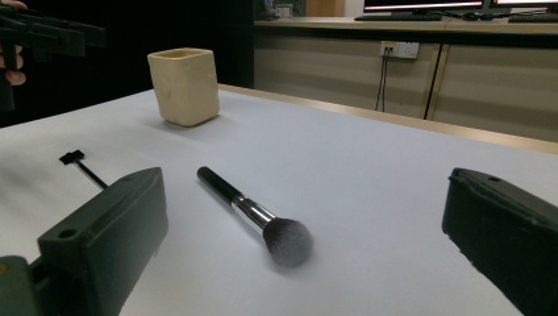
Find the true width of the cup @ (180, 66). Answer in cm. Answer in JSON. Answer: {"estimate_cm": 9.7}
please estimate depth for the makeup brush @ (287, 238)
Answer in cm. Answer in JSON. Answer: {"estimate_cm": 20.7}
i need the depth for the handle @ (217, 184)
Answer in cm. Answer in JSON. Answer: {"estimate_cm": 29.0}
